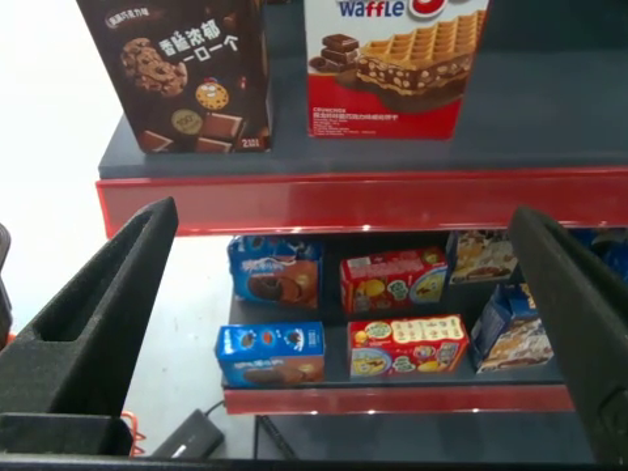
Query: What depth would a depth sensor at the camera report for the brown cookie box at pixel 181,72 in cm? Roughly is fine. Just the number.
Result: 24
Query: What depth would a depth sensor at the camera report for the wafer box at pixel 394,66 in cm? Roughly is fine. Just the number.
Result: 24
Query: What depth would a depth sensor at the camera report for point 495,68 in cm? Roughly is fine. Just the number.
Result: 34
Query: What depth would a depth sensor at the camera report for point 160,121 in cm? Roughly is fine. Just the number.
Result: 26
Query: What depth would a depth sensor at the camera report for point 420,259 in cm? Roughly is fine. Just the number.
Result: 60
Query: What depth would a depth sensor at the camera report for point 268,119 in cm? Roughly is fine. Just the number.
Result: 27
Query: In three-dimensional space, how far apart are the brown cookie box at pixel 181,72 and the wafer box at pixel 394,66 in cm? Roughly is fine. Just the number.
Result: 12
